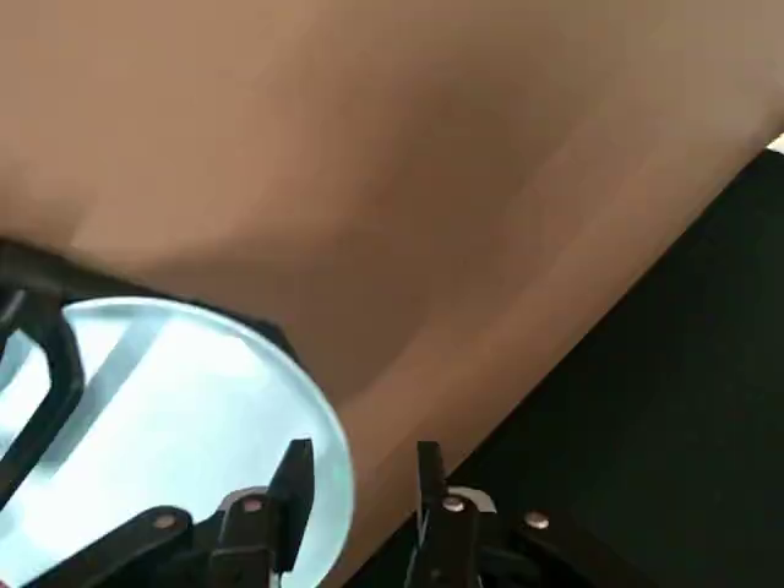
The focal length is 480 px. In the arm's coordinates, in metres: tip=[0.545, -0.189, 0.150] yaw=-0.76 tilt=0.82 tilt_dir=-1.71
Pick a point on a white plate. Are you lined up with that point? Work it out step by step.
White plate: pixel (194, 404)
Going straight down, the gripper lands at: (230, 239)
Error right in the picture ≈ -0.046 m
Error up in the picture ≈ -0.046 m
Picture right, in the arm's axes = (cos(yaw), sin(yaw)) = (cos(-0.76), sin(-0.76)) = (0.725, -0.689)
Picture up, in the arm's axes = (-sin(yaw), cos(yaw)) = (0.689, 0.725)
Move = error right * picture right + error up * picture up = -0.046 * (0.725, -0.689) + (-0.046) * (0.689, 0.725) = (-0.065, -0.002) m
Target = tip + move = (0.545, -0.189) + (-0.065, -0.002) = (0.480, -0.191) m
Length of the move = sqrt((-0.065)^2 + (-0.002)^2) = 0.065 m
Lined up (within 0.02 m)? 0.065 >= 0.02, so no
